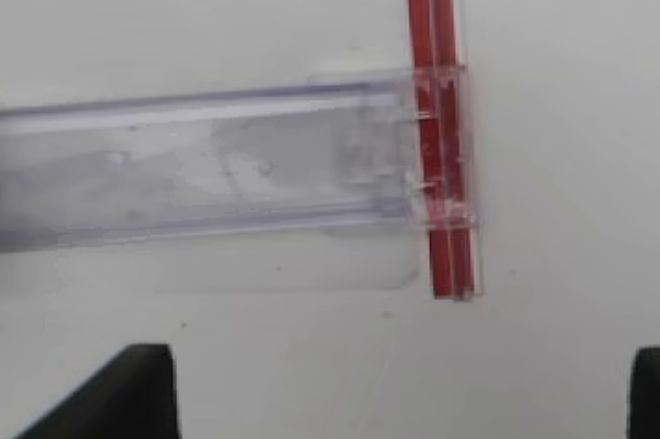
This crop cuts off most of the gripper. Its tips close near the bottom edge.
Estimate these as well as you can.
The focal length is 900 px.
Q1. In the tool frame, what is the left/right and up/down move toward the red strip @ column 430, row 8? Answer in a sentence.
A1. The alignment correction needed for the red strip @ column 430, row 8 in the gripper frame is 0.3 inches to the right and 1.3 inches up.

Q2. how far do the fingers have to go forward to get to the red strip @ column 430, row 8
Answer in a sentence.
A2. Along where the gripper points, the separation between its tips and the red strip @ column 430, row 8 is 4.2 inches.

